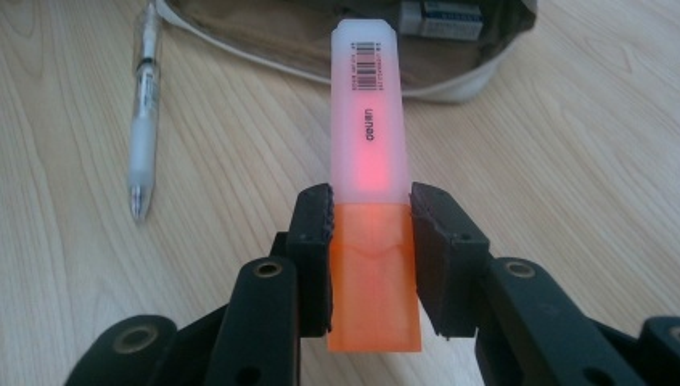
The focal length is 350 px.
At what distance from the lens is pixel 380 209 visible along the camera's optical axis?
3.41 inches

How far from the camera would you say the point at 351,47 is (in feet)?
0.38

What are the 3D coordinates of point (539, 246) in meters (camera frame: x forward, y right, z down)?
(0.148, 0.085, 0.023)

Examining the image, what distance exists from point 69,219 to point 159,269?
0.05 meters

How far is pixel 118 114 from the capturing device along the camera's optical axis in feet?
0.61

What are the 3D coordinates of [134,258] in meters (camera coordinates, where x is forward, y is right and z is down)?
(0.152, -0.090, 0.028)

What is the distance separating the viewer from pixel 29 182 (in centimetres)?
17.0

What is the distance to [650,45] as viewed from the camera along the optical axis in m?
0.20

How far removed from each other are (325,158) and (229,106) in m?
0.06

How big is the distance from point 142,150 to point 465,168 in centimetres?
15.4

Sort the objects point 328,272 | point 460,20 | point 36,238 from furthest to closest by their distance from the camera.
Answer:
point 460,20 → point 36,238 → point 328,272

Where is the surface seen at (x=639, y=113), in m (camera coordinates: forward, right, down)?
(0.177, 0.153, -0.041)

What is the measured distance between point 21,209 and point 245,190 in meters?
0.11

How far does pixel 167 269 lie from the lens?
0.15m

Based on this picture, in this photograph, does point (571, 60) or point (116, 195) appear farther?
point (571, 60)

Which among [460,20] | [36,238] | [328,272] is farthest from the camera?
[460,20]

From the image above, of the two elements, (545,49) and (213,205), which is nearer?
(213,205)

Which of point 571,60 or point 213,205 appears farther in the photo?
point 571,60

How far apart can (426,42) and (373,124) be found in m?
0.12

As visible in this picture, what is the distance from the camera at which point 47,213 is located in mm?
162

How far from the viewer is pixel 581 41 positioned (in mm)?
200

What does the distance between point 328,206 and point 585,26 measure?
0.22 m

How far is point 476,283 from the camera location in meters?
0.07
